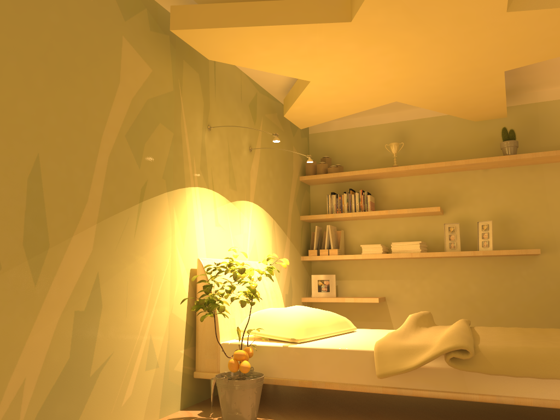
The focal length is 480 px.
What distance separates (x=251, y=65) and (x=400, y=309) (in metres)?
2.71

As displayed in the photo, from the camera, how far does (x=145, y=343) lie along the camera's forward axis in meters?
2.60

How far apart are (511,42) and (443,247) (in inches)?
82.7

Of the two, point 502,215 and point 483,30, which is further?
point 502,215

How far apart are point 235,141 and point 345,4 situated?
1.36 metres

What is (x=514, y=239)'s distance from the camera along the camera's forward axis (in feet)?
14.1

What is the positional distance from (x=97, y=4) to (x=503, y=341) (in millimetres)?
2683

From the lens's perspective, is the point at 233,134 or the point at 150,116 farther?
the point at 233,134

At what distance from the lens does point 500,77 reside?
11.3 feet

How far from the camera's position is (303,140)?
5059mm

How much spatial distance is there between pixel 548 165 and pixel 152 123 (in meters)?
3.42

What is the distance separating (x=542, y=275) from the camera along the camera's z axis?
4.17 m

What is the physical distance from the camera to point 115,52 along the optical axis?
2535 mm

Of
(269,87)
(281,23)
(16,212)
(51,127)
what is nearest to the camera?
(16,212)

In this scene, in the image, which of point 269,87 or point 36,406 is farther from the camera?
point 269,87

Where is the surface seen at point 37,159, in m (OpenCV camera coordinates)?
(-1.03, -0.21, 2.05)

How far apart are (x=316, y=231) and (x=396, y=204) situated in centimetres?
83

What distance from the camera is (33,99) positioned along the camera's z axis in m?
2.05

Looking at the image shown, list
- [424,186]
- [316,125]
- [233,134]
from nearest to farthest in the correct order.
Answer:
[233,134]
[424,186]
[316,125]

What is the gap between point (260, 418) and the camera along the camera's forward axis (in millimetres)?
2656

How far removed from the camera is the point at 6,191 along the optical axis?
6.27 ft

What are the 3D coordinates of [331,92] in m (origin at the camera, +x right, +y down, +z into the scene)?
(0.39, -0.89, 3.68)

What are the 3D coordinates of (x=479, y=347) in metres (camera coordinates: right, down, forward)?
(0.95, 0.66, 2.31)
